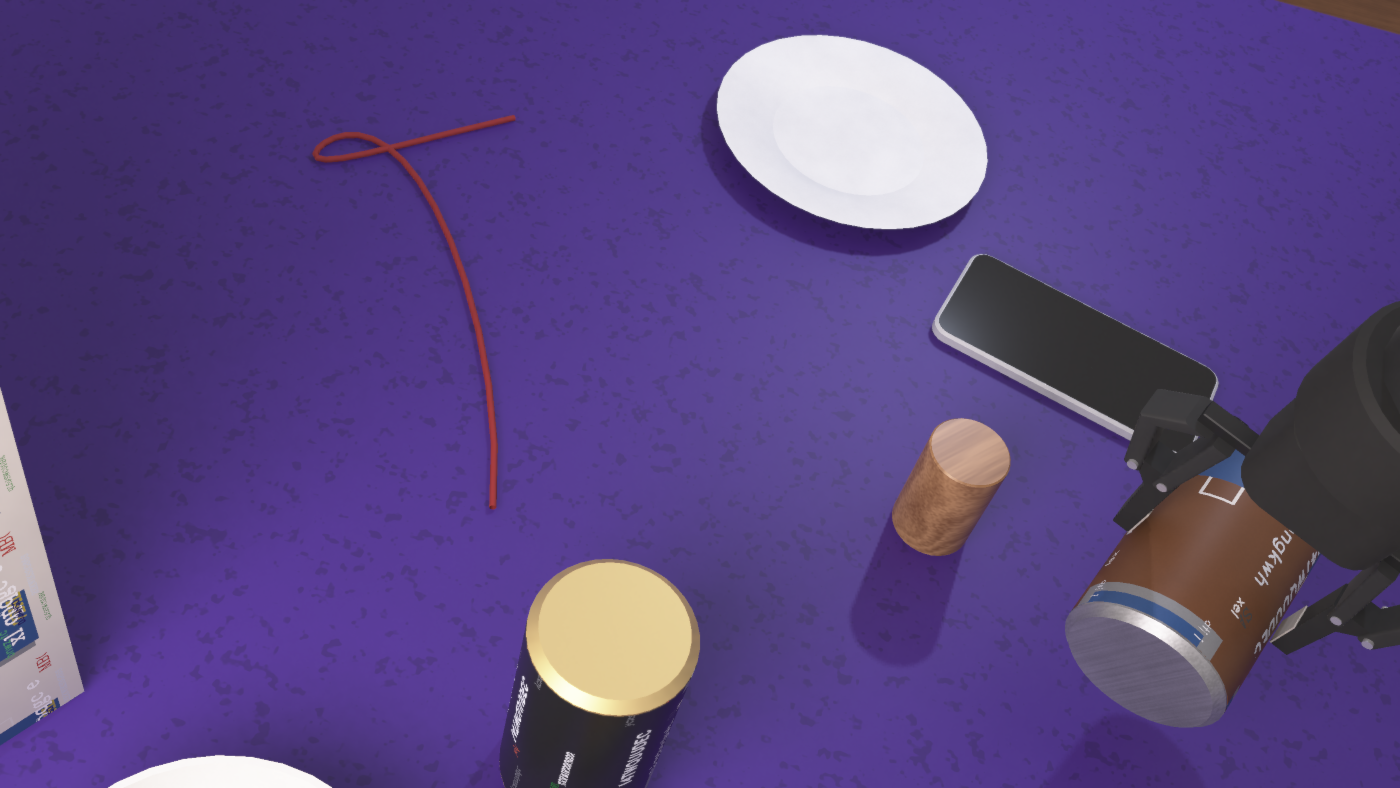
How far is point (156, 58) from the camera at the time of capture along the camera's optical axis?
87.1 cm

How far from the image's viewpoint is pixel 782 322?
840mm

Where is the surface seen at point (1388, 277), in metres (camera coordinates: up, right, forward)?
(0.075, 0.442, 0.965)

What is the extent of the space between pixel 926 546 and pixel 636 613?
0.23 m

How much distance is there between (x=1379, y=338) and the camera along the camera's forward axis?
506 millimetres

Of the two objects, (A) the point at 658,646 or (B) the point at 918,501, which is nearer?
(A) the point at 658,646

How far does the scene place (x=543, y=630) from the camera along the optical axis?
21.91 inches

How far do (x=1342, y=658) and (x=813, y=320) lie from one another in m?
0.33

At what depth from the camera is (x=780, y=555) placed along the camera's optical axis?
2.442ft

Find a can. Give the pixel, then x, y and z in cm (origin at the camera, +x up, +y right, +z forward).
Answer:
(1188, 601), at (-8.5, 20.0, 61.7)

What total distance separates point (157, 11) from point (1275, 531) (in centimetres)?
68.5

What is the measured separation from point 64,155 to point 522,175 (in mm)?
248

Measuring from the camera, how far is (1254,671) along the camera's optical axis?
0.76m

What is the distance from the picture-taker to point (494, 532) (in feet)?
2.37

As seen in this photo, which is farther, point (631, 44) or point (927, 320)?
point (631, 44)

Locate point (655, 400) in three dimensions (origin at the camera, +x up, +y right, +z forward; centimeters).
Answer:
(-0.3, -2.3, 78.9)

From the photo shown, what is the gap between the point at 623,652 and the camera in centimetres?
55.7

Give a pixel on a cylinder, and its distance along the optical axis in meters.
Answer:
[950, 486], 0.717 meters

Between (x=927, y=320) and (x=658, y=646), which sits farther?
(x=927, y=320)
